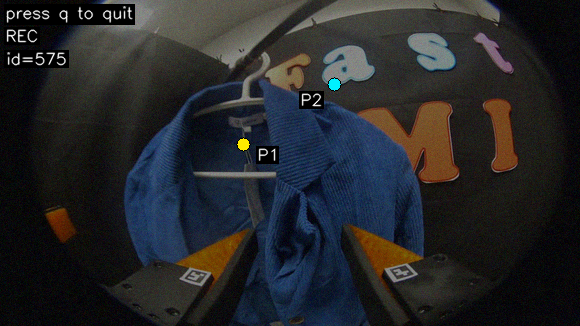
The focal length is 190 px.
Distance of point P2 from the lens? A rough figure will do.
73 cm
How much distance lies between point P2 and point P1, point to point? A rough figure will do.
66 cm
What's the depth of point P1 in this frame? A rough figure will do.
25 cm
